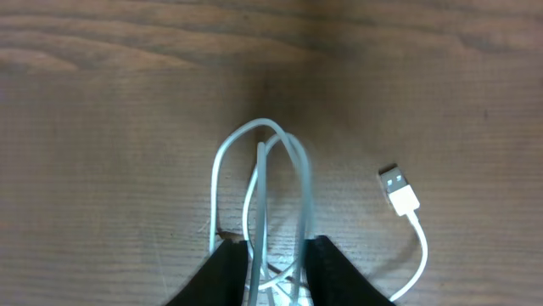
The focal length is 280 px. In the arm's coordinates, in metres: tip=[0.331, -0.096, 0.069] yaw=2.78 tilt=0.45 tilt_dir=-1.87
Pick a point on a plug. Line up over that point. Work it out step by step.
Plug: at (399, 189)
Going straight down, the gripper lands at: (276, 205)
Offset right in the image ≈ 0.075 m
Offset up in the image ≈ 0.013 m
Image right, in the arm's axes = (cos(yaw), sin(yaw)) = (cos(2.78), sin(2.78)) = (-0.935, 0.354)
Image up, in the arm's axes = (-sin(yaw), cos(yaw)) = (-0.354, -0.935)
Move = offset right × image right + offset up × image up = 0.075 × (-0.935, 0.354) + 0.013 × (-0.354, -0.935) = (-0.075, 0.014) m
Goal = tip + move = (0.331, -0.096) + (-0.075, 0.014) = (0.256, -0.082) m
Distance to move = √((-0.075)² + 0.014²) = 0.076 m
Lined up to begin with (within 0.02 m)? 0.076 ≥ 0.02, so no
